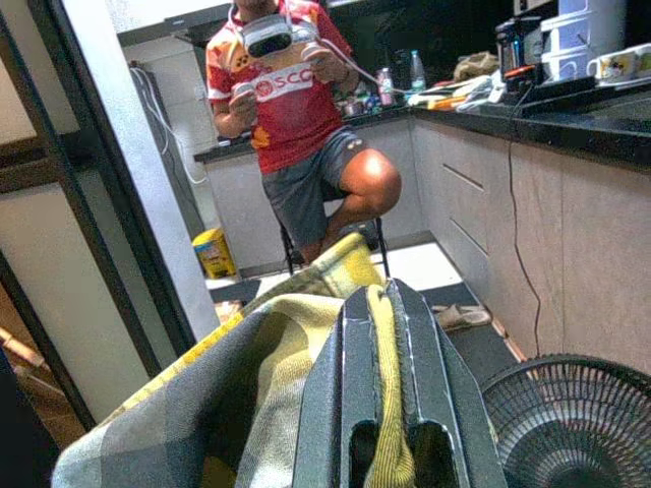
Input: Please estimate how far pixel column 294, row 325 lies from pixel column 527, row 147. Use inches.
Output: 41.3
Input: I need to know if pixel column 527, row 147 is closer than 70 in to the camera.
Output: yes
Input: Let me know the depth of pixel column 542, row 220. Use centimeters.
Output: 99.2
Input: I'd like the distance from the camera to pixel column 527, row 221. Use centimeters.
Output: 107.8
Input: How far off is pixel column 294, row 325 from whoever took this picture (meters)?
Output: 0.114
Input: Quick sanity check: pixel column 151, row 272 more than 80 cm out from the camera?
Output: yes
